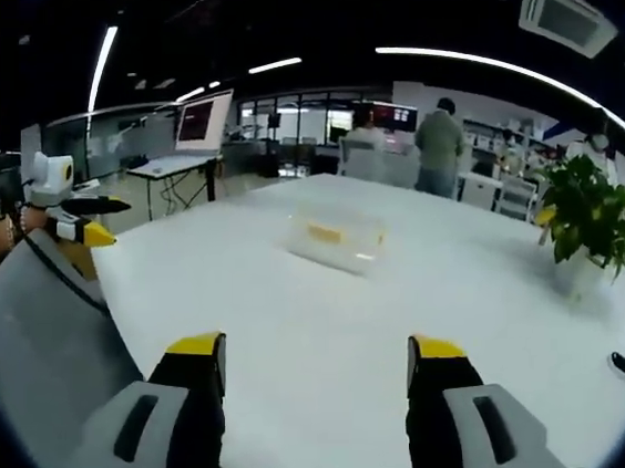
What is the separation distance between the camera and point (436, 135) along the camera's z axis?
207.8 centimetres

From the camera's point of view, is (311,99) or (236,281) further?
(311,99)

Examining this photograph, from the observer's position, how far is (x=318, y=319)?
0.297 m

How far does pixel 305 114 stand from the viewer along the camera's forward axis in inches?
210.60

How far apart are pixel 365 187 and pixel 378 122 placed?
8.067 feet

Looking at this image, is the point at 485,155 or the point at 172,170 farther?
the point at 485,155

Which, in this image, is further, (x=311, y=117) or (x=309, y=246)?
(x=311, y=117)

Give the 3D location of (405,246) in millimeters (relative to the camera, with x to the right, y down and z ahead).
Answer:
(210, 28, 505)

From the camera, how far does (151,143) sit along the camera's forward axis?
4.747 meters

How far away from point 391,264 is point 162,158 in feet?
3.043

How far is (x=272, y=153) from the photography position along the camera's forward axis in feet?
17.470

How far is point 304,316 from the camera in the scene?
299 mm

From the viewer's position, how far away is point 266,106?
5.402 m

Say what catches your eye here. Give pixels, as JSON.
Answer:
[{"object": "clear container", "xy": [337, 241]}]

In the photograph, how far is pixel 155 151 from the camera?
4887 mm

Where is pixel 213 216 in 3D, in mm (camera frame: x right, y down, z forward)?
(-284, -51, 633)

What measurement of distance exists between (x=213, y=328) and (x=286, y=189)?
74.4 centimetres

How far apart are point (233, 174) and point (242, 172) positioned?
222 millimetres
